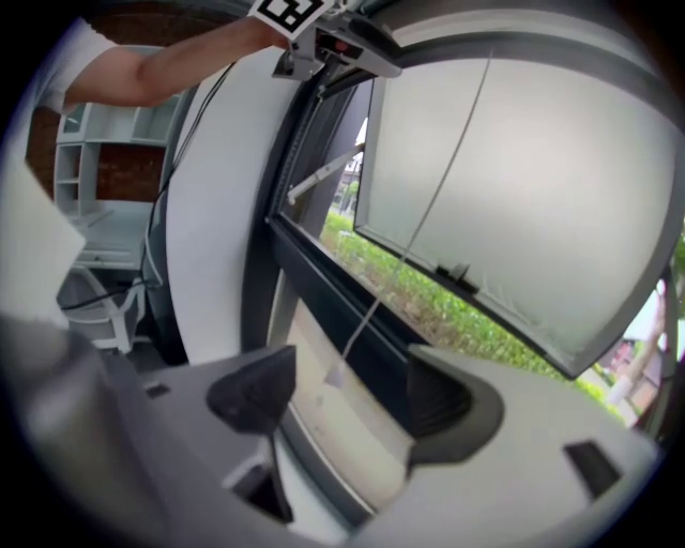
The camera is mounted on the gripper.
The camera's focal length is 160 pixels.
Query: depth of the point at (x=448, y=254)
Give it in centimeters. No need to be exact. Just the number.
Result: 38
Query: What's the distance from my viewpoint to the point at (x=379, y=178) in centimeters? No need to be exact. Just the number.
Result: 50
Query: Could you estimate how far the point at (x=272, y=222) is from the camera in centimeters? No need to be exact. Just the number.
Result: 39
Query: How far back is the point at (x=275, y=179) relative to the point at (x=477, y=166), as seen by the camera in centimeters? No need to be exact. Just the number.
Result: 12
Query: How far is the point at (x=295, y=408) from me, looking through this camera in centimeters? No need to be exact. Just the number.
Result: 53
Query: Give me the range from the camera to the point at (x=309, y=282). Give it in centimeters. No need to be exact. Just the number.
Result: 25
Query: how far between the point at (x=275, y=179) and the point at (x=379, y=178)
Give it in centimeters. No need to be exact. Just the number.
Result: 33
